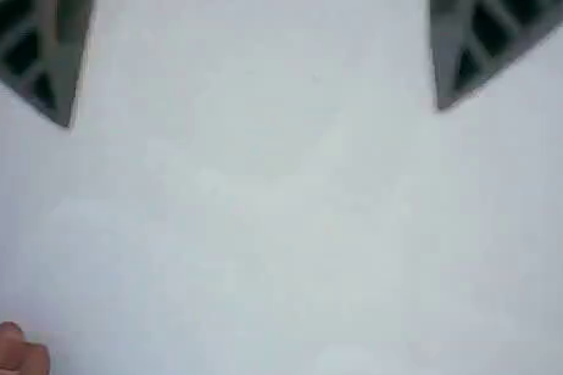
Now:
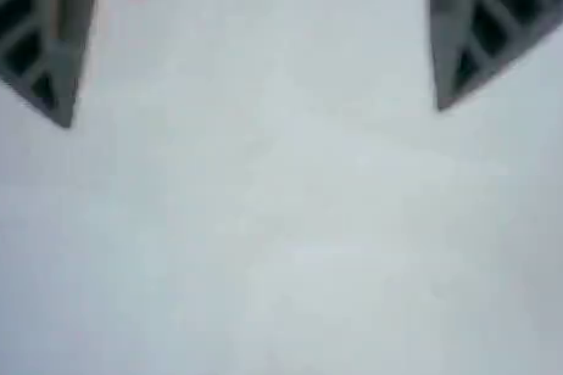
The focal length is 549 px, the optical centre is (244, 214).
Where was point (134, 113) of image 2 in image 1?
[312, 134]
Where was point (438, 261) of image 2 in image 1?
[515, 340]
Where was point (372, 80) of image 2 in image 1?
[510, 177]
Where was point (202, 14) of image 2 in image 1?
[393, 75]
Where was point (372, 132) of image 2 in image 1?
[497, 218]
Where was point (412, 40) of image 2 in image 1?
[552, 157]
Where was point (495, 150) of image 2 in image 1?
out of view
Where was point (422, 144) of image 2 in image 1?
[533, 242]
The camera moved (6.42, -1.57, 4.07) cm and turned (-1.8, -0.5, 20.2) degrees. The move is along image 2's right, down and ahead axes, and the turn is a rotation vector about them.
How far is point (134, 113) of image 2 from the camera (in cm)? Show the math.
In image 1: (312, 134)
Lens distortion: small
With the camera's turn undone = (312, 134) rotated by (1.8, 0.5, -20.2) degrees = (282, 97)
Parallax in x = 282 - 134 = 148 px
Pixels from centre = 282 - 244 = 38 px
Depth = (focal length × move right - pixels from centre × move ahead) / parallax = (549 × 6.42 - 38 × 4.07) / 148 = (3524.58 - 154.66) / 148 = 3369.92 / 148 = 22.8 cm
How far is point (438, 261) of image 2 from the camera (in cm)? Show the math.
In image 1: (515, 340)
Lens distortion: small
With the camera's turn undone = (515, 340) rotated by (1.8, 0.5, -20.2) degrees = (544, 221)
Parallax in x = 544 - 438 = 106 px
Pixels from centre = 544 - 244 = 300 px
Depth = (focal length × move right - pixels from centre × move ahead) / parallax = (549 × 6.42 - 300 × 4.07) / 106 = (3524.58 - 1221) / 106 = 2303.58 / 106 = 21.7 cm
